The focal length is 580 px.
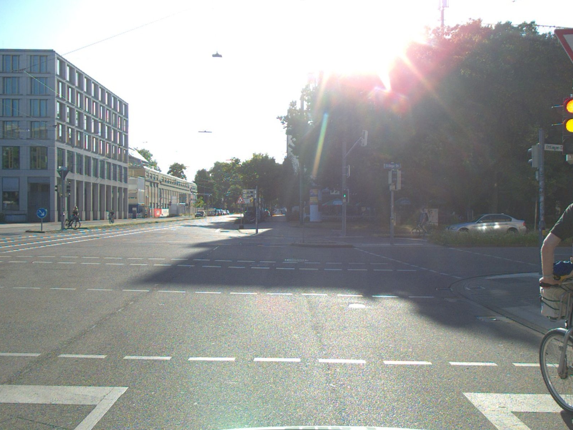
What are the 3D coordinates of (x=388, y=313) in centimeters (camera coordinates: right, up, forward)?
(166, -153, 938)

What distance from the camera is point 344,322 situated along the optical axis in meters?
8.48

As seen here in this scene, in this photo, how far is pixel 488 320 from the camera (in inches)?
349

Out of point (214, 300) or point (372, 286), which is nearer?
point (214, 300)

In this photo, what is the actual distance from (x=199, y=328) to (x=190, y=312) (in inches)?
52.0

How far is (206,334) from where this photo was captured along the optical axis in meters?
7.56

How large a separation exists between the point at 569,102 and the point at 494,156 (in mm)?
37021

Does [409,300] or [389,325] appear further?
[409,300]

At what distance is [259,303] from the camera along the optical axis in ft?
32.8

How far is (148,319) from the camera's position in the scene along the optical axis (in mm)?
8443

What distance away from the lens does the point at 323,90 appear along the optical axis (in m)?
50.9

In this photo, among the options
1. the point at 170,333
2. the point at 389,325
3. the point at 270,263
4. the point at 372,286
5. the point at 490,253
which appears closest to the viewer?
the point at 170,333

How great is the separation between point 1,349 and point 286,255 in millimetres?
14383

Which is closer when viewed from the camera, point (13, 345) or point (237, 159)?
point (13, 345)

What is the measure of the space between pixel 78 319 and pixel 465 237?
63.9 ft

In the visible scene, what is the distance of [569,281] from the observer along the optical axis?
14.3 feet

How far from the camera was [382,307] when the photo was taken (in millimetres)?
9855

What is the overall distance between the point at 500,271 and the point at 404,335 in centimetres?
937

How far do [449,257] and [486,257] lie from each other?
1289mm

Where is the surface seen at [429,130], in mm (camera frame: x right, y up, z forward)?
(10471, 5898, 42054)

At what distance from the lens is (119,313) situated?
8.89 metres

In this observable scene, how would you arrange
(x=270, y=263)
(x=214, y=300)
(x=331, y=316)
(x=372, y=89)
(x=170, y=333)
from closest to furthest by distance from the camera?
(x=170, y=333)
(x=331, y=316)
(x=214, y=300)
(x=270, y=263)
(x=372, y=89)

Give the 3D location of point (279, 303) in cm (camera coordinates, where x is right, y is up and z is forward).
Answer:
(-12, -146, 1007)
